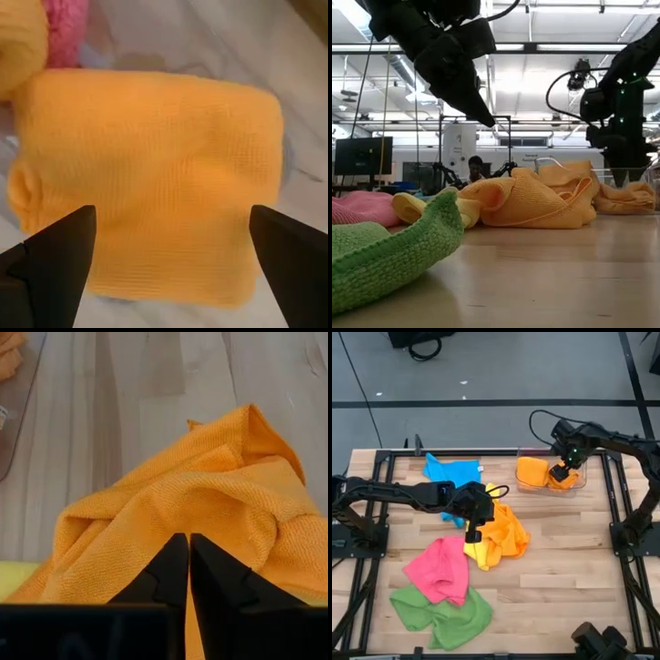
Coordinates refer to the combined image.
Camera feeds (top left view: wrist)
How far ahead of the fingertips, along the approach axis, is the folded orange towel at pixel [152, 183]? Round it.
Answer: 0.02 meters
